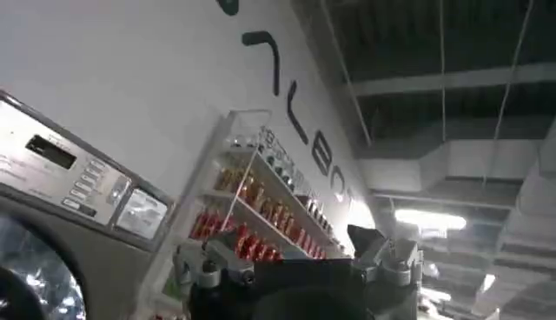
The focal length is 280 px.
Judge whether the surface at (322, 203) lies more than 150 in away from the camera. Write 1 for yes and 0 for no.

0

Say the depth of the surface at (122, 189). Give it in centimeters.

53

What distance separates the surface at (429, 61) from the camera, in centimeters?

217

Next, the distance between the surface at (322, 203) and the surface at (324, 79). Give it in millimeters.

1134

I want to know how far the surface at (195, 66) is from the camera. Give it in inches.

59

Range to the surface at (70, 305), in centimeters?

47

